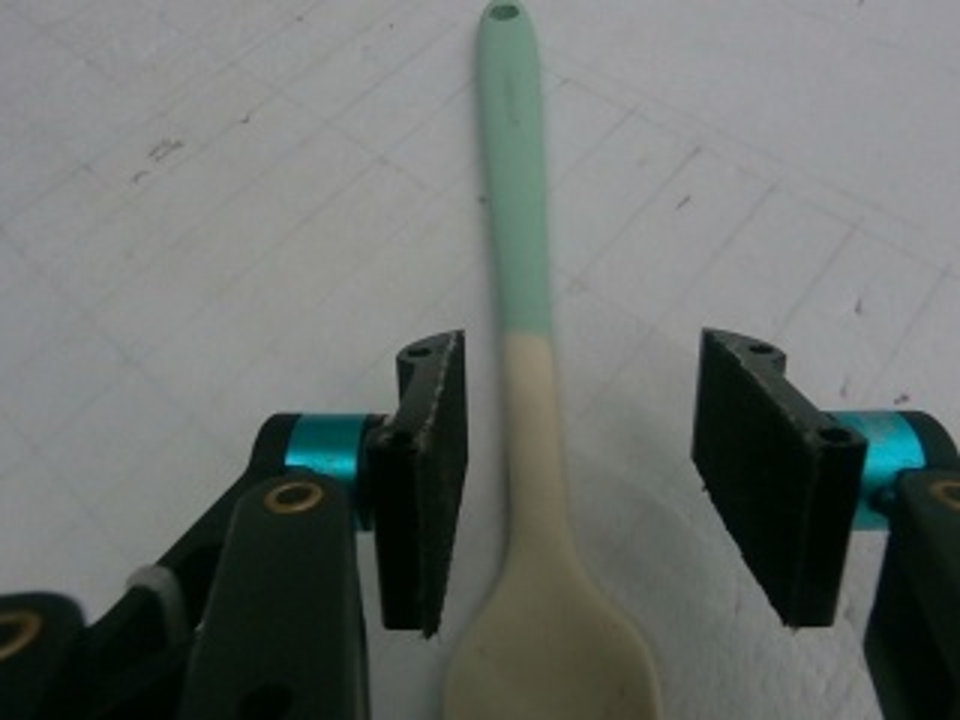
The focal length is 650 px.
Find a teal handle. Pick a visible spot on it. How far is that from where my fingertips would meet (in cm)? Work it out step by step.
Where the fingertips would meet: at (567, 397), depth ≈ 11.2 cm
Teal handle: at (508, 46), depth ≈ 17.3 cm
Forward = object depth − fingertip depth = 17.3 − 11.2 = 6.1 cm
Right of the fingertips ≈ -1.1 cm
Down from the fingertips ≈ -9.0 cm
Straight-line distance = √(forward² + right² + down²) = √(6.1² + (-1.1)² + (-9.0)²) = 10.9 cm
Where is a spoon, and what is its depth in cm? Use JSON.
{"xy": [553, 661], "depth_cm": 10.2}
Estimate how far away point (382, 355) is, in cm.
13.1
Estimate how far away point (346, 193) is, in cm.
15.2
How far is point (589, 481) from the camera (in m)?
0.117
